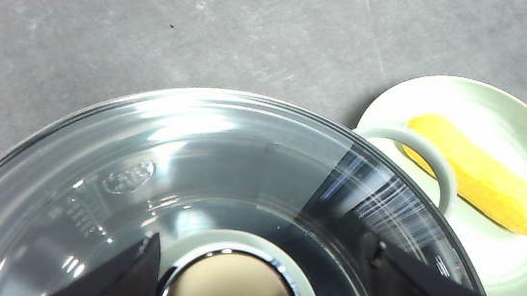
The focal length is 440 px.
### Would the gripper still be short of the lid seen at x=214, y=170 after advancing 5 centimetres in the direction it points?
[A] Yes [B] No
[A]

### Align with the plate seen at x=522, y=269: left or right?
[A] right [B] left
[A]

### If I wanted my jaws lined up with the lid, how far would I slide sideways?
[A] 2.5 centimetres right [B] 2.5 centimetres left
[B]

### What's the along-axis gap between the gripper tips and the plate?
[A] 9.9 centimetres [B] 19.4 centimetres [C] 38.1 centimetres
[B]

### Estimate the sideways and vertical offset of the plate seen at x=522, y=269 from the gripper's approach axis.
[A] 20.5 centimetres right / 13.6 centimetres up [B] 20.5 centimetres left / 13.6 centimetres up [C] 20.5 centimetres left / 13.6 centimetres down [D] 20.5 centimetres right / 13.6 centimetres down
[D]

